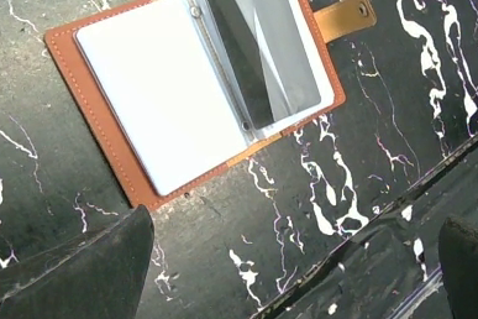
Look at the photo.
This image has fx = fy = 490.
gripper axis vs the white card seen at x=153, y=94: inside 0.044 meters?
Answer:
no
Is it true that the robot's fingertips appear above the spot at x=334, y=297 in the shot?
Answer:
yes
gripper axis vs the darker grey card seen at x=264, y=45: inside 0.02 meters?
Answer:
no
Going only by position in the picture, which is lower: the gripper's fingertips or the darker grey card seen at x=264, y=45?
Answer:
the gripper's fingertips
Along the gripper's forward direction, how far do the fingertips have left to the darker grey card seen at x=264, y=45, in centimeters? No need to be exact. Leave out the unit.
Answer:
16
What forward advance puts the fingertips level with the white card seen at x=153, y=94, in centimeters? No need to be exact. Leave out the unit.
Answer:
11
